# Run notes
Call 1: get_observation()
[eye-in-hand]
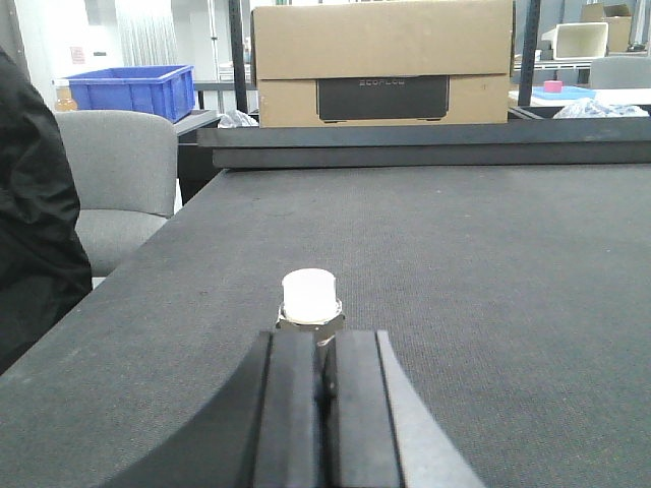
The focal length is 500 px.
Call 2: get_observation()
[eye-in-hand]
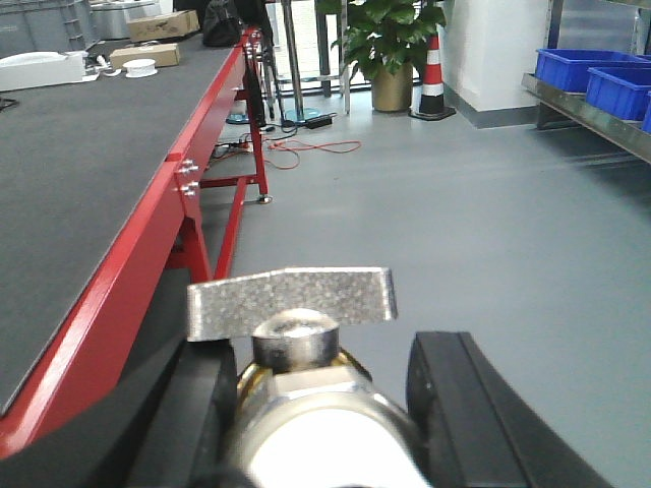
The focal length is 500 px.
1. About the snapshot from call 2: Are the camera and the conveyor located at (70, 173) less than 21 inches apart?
No.
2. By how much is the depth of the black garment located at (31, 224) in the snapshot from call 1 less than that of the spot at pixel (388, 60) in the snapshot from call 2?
103.9 inches.
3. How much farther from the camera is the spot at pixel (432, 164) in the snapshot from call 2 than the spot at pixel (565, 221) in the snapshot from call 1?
83.2 inches.
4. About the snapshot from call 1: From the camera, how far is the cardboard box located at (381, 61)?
36.3 inches.
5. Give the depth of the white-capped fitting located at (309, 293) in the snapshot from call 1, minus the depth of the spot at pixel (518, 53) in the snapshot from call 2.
-104.9 inches.
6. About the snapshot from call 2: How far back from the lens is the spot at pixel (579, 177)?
96.4 inches.
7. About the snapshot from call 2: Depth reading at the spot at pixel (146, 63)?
67.9 inches.
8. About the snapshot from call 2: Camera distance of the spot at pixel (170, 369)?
4.2 inches.
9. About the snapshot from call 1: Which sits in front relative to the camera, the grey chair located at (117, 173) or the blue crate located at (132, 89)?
The grey chair.
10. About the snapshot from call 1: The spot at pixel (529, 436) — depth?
12.0 inches.
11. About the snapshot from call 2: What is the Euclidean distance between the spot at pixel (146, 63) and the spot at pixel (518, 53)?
86.5 inches.
